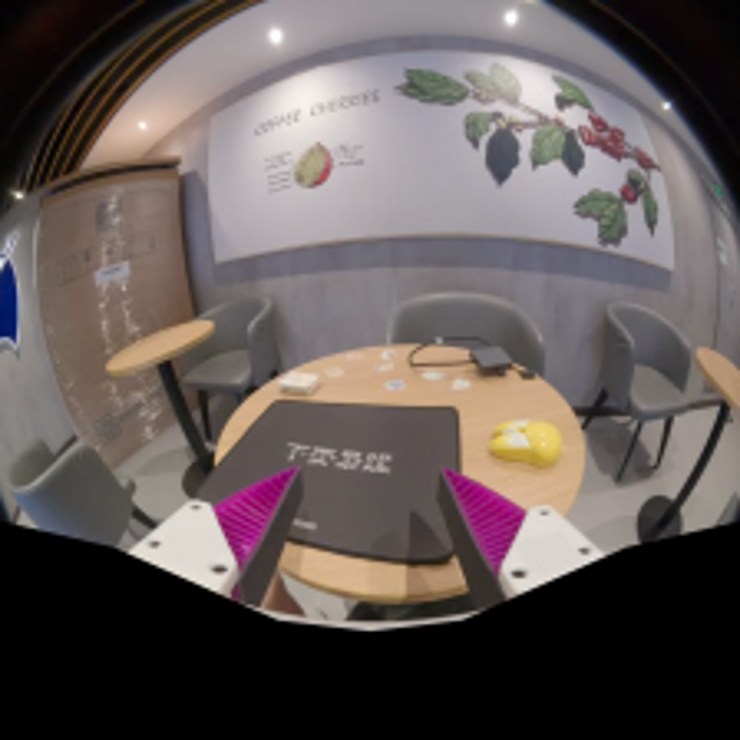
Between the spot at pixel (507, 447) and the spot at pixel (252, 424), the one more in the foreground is the spot at pixel (507, 447).
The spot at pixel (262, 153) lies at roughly 4.0 ft from the camera.
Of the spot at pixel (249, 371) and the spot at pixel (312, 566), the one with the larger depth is the spot at pixel (249, 371).
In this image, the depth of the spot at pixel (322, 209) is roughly 4.4 ft.
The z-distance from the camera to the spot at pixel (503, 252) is 4.1 ft.
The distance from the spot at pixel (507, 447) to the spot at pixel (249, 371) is 4.7 ft.
